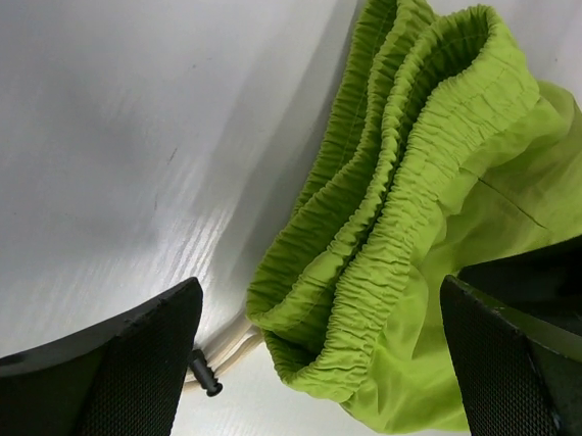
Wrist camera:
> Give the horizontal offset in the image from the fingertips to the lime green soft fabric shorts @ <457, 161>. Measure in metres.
About 0.059 metres right.
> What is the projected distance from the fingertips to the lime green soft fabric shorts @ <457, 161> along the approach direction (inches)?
Around 1.9 inches to go.
